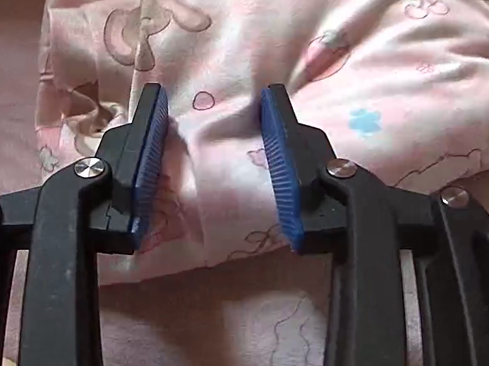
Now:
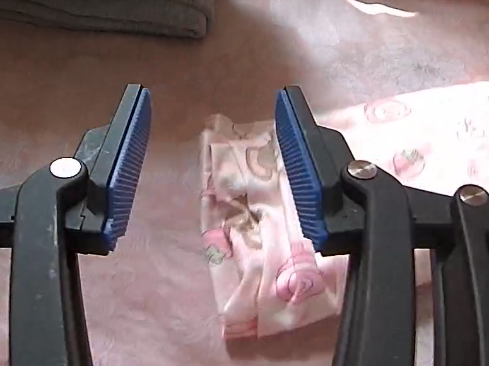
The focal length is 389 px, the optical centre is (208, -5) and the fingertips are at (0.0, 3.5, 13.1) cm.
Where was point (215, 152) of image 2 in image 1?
[56, 18]
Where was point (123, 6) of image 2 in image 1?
out of view
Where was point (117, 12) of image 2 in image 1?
out of view
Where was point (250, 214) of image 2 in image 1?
[100, 111]
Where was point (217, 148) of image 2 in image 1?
[62, 14]
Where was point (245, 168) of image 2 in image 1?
[99, 43]
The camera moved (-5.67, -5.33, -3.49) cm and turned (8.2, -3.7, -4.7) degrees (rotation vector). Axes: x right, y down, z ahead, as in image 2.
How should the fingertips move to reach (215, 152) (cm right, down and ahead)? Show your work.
Match in image 1: (56, 18)
Lens distortion: small
Without the rotation = (56, 18) rotated by (-8.2, 3.7, 4.7) degrees = (78, 62)
Shift in x = 78 - 215 = -137 px
Pixels from centre = 78 - 208 = -130 px
Depth = (focal length × move right - pixels from centre × move ahead) / shift = (389 × (-5.67) - (-130) × (-3.49)) / (-137) = (-2205.63 - 453.7) / (-137) = -2659.33 / (-137) = 19.4 cm
Right of the camera ≈ 0.3 cm
Down from the camera ≈ 8.3 cm
Offset = (right, down, depth) - fingertips = (0.3, 8.3, 19.4) - (0.0, 3.5, 13.1) = (0.3, 4.8, 6.3) cm
Would the fingertips close on that exact spot? no
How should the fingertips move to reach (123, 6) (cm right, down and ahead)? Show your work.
Match in image 1: out of view, so can't triangulate
Depth ≈ 28.2 cm
Right of the camera = (x - centre x) × depth / focal length = (123 - 208) × 28.2 / 389 = -6.2 cm
Down from the camera = (y - centre y) × depth / focal length = (6 - (-5)) × 28.2 / 389 = 0.8 cm
Offset = (right, down, depth) - fingertips = (-6.2, 0.8, 28.2) - (0.0, 3.5, 13.1) = (-6.2, -2.7, 15.1) cm
Would the fingertips close on that exact spot? no
